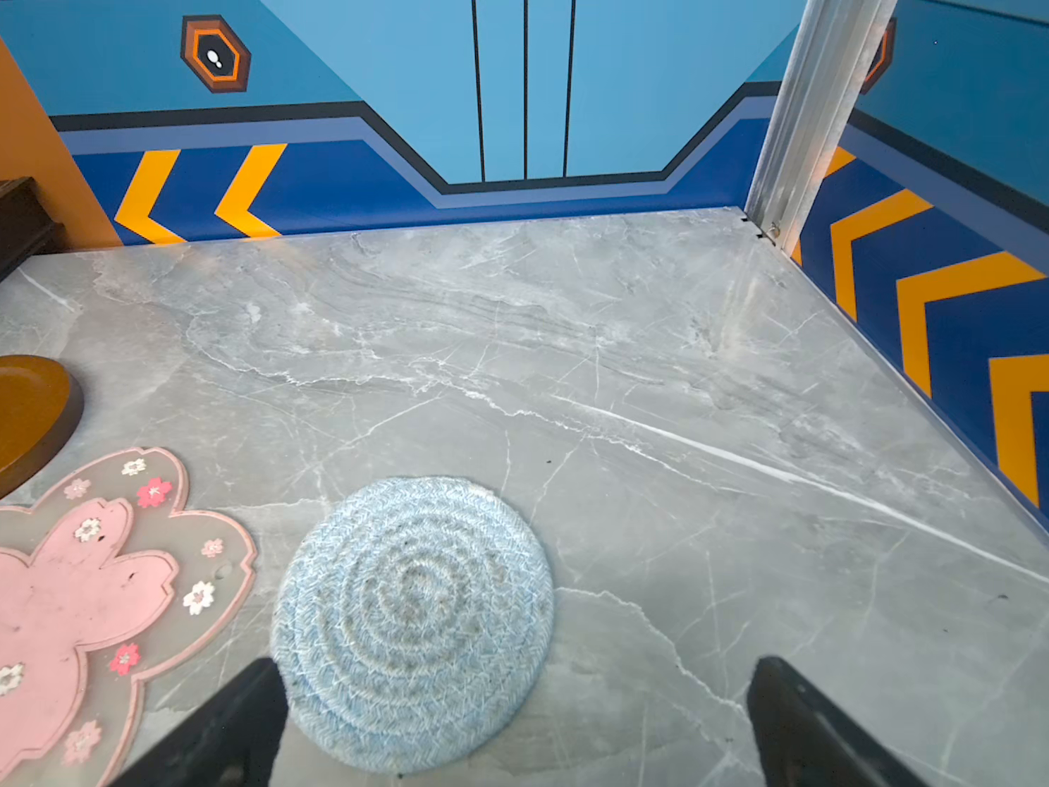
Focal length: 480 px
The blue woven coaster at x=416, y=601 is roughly 10.6 cm across.
